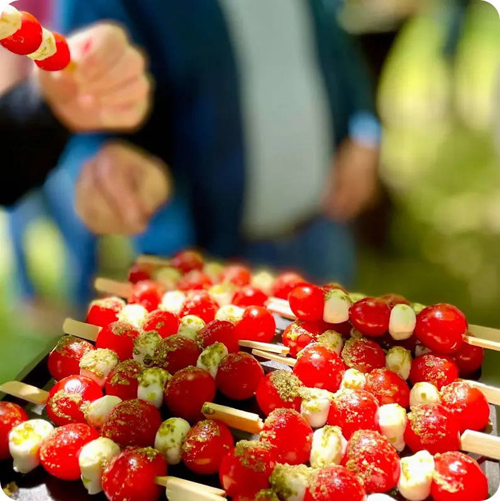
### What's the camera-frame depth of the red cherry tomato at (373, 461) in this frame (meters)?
Estimated at 0.338 meters.

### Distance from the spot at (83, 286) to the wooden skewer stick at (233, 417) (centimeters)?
It comes to 17.7 centimeters.

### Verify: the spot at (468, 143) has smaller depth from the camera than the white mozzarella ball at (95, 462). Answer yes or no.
no

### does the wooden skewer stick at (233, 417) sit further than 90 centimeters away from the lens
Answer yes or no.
no

